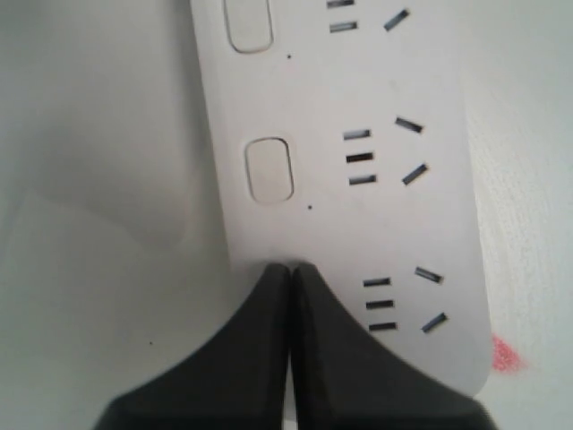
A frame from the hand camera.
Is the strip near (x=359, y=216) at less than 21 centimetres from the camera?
yes
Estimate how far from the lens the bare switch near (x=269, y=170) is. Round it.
12 centimetres
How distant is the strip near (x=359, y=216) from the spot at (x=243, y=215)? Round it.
3 centimetres
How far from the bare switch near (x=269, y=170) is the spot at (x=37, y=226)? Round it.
8 centimetres
